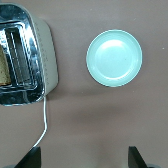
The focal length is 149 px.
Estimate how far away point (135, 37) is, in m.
0.533
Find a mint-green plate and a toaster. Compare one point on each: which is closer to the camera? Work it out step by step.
Mint-green plate: at (114, 57), depth ≈ 54.4 cm
Toaster: at (45, 50), depth ≈ 42.4 cm
Compare the depths: 42.4 < 54.4
Answer: toaster
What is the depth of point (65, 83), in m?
0.571
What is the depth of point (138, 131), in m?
0.627
